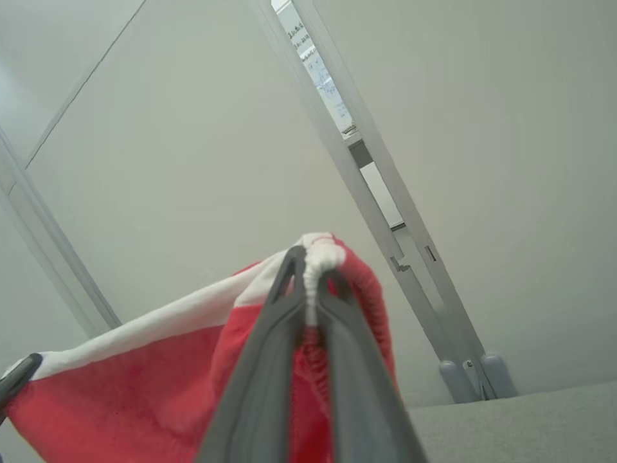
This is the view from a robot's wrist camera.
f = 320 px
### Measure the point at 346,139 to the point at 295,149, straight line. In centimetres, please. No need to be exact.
Roughly 11 centimetres.

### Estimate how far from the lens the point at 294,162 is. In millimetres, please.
Depth: 684 millimetres.

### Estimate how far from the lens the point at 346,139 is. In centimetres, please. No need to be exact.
Its depth is about 64 centimetres.

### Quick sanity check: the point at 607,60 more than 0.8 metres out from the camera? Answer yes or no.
No.

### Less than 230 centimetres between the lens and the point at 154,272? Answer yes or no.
Yes.

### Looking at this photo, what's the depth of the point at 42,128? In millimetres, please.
936 millimetres from the camera.

